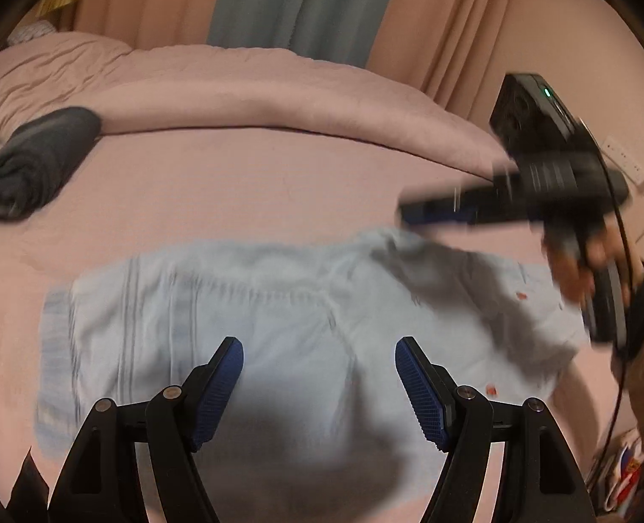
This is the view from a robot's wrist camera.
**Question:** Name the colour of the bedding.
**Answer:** The bedding is pale pink.

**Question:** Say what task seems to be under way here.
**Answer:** A piece of clothing laid out on a bed seems to be being handled or folded with hand-held grippers.

**Question:** Out of the point at x=383, y=216 and the point at x=365, y=172, which is closer in?
**Answer:** The point at x=383, y=216

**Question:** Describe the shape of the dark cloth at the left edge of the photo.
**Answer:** A rolled-up, rounded bundle

**Question:** Measured from the camera, is the point at x=229, y=233 farther than the spot near x=280, y=320? True or false?
**Answer:** True

**Question:** So how far away from us is the point at x=219, y=377 in this picture? No need to be exact.
**Answer:** 8 cm

**Question:** Which would the camera see as farther away: the point at x=233, y=118 or the point at x=109, y=303?
**Answer:** The point at x=233, y=118

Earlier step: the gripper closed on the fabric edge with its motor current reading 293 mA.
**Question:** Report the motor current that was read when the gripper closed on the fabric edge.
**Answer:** The motor current reading was 293 mA.

